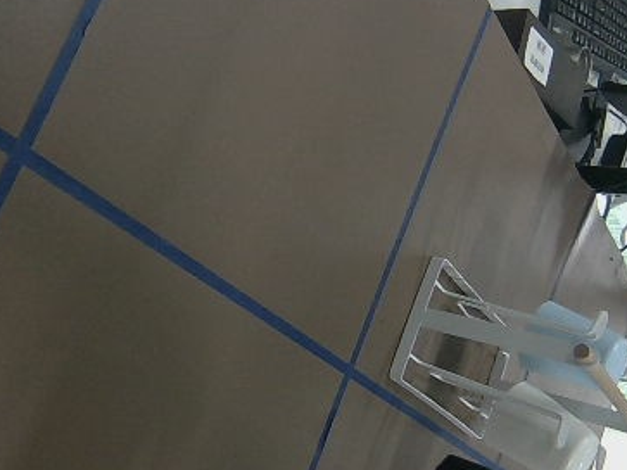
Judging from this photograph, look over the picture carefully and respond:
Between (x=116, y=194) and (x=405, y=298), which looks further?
(x=405, y=298)

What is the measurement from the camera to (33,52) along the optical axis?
427 millimetres

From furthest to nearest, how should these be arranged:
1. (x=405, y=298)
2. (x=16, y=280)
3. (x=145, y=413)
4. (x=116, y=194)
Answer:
(x=405, y=298), (x=145, y=413), (x=116, y=194), (x=16, y=280)

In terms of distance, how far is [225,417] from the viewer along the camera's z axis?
59.6 centimetres

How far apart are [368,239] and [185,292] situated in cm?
22.5

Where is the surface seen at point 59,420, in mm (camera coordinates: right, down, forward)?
(-154, 113, 473)

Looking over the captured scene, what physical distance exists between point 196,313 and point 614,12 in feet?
3.52

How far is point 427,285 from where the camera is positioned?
0.81m

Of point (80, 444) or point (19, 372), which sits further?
point (80, 444)

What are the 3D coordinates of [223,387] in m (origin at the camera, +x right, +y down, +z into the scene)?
(-0.067, 0.114, 0.590)

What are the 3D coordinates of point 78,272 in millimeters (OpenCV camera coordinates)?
(-140, 22, 470)

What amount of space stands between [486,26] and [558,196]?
311 mm

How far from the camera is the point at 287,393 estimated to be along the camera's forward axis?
656 millimetres

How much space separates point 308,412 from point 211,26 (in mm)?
332

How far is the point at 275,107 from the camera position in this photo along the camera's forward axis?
1.951 feet

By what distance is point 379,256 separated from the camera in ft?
2.42

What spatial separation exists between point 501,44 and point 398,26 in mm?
206

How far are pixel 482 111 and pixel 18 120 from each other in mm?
551

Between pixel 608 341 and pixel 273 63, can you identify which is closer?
pixel 273 63

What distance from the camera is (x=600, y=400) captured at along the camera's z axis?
35.94 inches

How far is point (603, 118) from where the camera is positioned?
126.9 centimetres

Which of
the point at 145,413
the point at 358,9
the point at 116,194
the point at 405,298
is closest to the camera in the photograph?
the point at 116,194

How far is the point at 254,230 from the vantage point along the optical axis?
1.950 feet
